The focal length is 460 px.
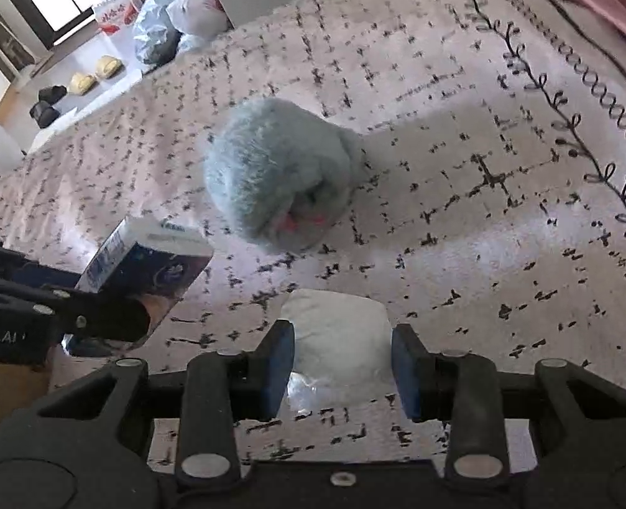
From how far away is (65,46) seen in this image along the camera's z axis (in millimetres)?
2610

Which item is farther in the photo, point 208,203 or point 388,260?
point 208,203

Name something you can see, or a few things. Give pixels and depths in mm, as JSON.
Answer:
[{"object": "fuzzy grey-blue plush", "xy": [278, 178], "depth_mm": 245}, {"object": "crumpled white wad", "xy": [335, 340], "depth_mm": 139}]

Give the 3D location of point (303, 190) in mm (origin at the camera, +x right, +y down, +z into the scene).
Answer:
(-5, -36, 261)

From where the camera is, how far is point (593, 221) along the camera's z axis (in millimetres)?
210

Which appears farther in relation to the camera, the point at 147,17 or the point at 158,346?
the point at 147,17

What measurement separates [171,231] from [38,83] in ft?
9.683

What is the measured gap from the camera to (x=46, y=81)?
2346 mm

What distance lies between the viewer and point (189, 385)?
0.085m

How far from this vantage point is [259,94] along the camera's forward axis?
413mm

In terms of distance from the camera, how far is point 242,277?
301mm

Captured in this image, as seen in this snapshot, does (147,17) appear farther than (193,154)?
Yes

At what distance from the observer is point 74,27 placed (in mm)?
2696

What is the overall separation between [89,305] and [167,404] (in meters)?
0.097

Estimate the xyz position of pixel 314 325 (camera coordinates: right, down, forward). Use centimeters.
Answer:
(0.0, 2.2, 14.3)

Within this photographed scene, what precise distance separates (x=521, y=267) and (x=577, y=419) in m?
0.168

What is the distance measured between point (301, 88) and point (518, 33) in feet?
0.612

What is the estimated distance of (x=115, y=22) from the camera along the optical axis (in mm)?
2165
